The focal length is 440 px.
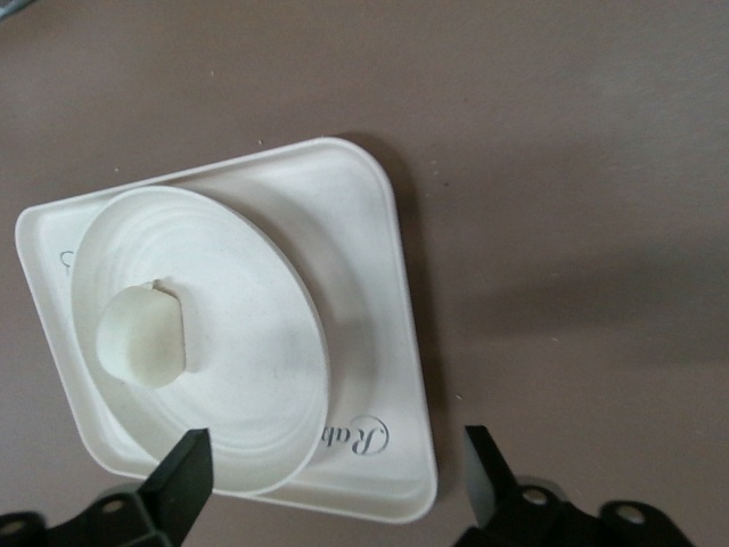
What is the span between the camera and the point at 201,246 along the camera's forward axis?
275 mm

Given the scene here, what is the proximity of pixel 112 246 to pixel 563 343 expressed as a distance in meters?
0.288

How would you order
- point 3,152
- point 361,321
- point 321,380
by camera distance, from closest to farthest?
point 361,321 → point 321,380 → point 3,152

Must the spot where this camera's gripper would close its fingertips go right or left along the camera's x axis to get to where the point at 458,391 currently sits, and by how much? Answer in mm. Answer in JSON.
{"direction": "right", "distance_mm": 60}

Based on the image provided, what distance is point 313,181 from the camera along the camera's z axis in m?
0.233

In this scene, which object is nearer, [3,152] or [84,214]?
[84,214]

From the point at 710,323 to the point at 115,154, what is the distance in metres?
0.343

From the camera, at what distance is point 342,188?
0.227 metres

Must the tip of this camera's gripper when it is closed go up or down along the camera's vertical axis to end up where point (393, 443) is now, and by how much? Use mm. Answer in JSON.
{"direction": "down", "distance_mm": 39}

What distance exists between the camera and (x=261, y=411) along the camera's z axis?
0.293m

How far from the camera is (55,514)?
1.452 feet

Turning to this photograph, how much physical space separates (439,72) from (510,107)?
37 millimetres

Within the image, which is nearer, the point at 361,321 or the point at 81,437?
the point at 361,321

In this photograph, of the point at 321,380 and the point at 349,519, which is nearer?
the point at 321,380

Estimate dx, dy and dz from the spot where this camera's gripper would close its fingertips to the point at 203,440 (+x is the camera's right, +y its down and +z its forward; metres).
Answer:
(-0.043, -0.006, -0.021)

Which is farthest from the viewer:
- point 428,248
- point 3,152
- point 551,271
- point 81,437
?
point 81,437

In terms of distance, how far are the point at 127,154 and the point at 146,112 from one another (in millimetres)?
33

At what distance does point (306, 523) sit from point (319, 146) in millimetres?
257

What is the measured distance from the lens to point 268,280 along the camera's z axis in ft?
0.860

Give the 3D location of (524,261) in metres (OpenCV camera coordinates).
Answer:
(0.074, -0.006, 0.206)

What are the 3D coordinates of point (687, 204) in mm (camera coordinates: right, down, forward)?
(129, -29, 176)

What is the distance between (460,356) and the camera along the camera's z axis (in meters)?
0.231

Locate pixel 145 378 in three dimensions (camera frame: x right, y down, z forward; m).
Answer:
(-0.139, 0.065, 0.274)

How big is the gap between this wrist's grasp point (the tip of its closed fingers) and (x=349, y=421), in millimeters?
107

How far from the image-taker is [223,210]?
0.246m

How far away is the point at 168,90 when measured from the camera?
0.261 meters

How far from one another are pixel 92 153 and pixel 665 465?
38.1 centimetres
